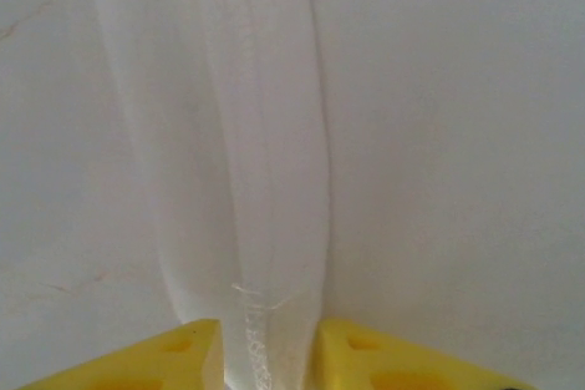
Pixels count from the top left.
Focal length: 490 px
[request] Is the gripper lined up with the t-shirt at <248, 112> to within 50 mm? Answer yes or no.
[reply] Yes.
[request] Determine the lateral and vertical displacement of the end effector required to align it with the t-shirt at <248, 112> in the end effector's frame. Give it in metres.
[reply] Go 0.005 m left and 0.035 m up.
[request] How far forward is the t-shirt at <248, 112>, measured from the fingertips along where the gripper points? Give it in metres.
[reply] Still 0.033 m.
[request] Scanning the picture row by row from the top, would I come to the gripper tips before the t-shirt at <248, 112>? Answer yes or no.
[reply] No.
